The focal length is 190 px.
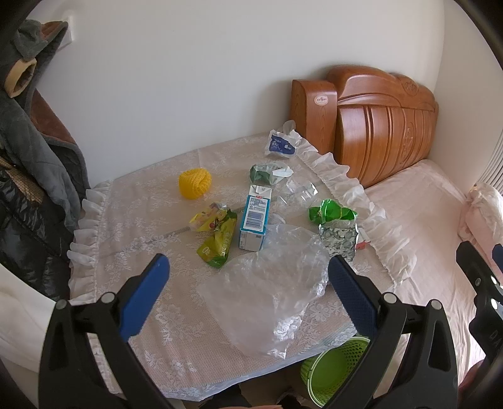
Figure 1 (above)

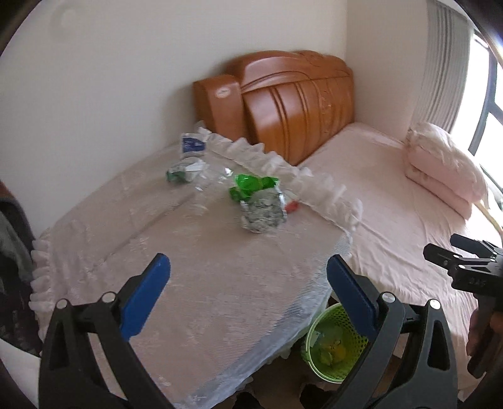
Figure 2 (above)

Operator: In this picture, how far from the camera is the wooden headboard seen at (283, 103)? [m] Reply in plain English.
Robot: 0.714 m from the camera.
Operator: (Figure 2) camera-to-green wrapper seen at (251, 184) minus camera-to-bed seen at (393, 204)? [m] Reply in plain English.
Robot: Approximately -0.395 m.
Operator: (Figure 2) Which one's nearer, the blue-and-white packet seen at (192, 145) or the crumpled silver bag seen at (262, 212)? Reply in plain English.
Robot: That would be the crumpled silver bag.
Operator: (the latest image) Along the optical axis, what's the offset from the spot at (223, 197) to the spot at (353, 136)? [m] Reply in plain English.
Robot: It's 0.811 m farther away.
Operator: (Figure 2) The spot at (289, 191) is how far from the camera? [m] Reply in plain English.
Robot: Approximately 0.394 m.
